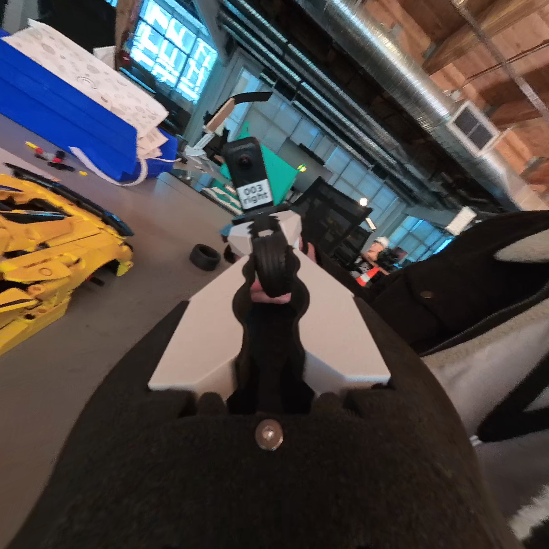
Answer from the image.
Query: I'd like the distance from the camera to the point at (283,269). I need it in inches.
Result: About 5.5 inches.
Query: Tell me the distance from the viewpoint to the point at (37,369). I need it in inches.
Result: I'd estimate 5.6 inches.
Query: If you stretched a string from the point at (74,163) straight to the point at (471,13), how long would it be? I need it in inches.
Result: About 168.3 inches.
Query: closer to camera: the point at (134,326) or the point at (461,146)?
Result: The point at (134,326) sits closer.
